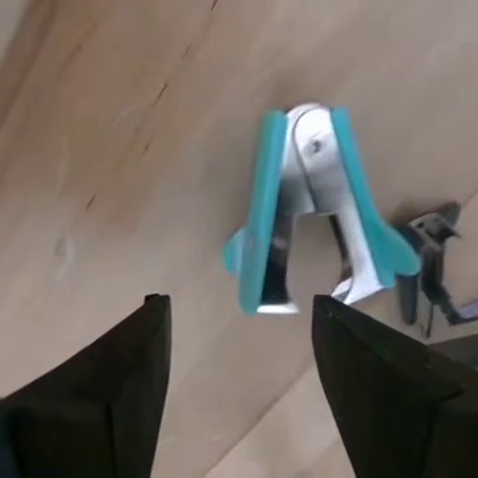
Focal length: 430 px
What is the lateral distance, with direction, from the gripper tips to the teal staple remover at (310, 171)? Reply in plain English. That's 1.6 centimetres right.
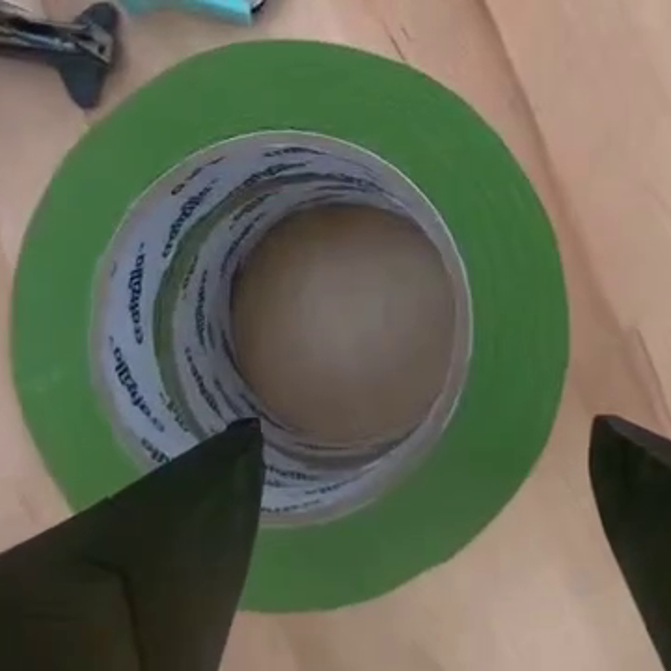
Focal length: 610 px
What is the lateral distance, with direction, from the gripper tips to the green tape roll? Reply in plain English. That's 2.0 centimetres left.
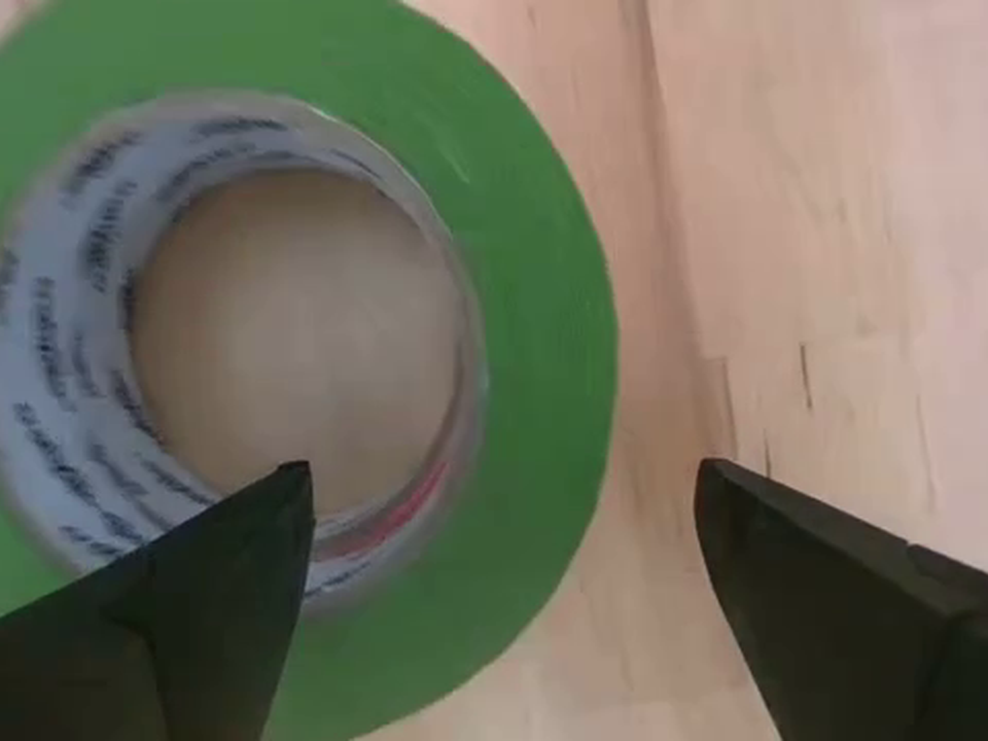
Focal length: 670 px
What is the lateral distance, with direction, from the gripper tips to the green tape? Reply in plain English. That's 2.3 centimetres left.
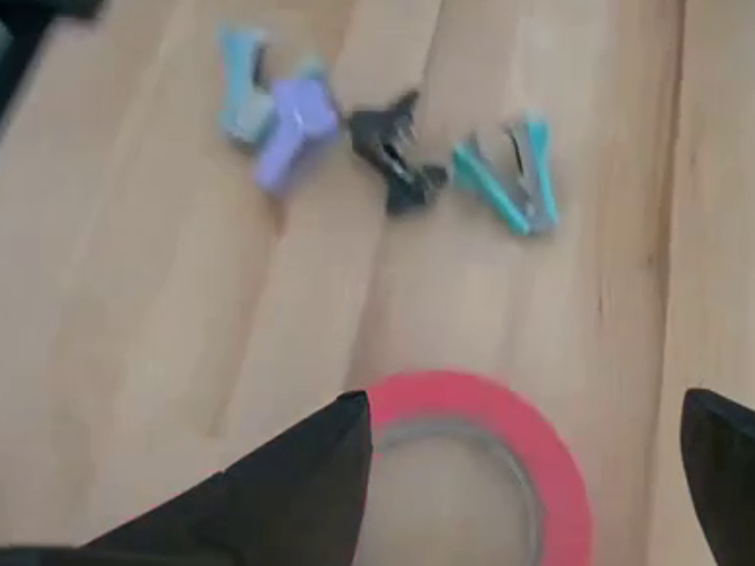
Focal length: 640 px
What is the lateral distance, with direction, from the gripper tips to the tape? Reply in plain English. That's 2.9 centimetres left.
